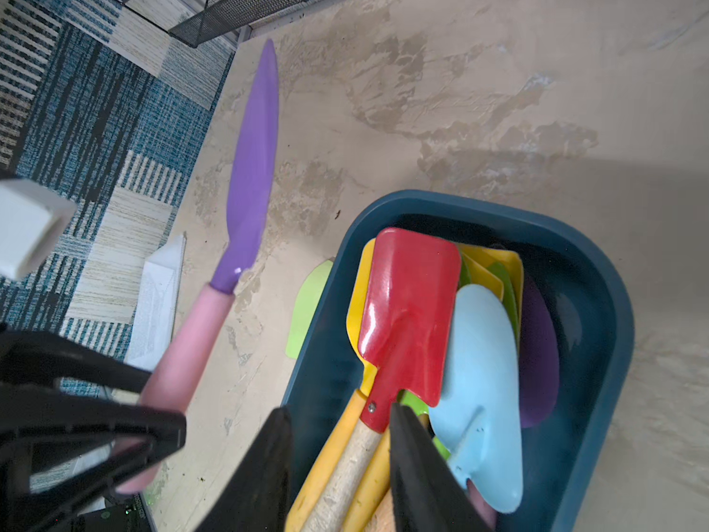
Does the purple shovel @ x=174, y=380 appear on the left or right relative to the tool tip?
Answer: left
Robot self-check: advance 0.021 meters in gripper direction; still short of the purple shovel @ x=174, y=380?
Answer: yep
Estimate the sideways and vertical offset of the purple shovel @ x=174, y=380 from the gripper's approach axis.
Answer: 0.080 meters to the left; 0.037 meters down
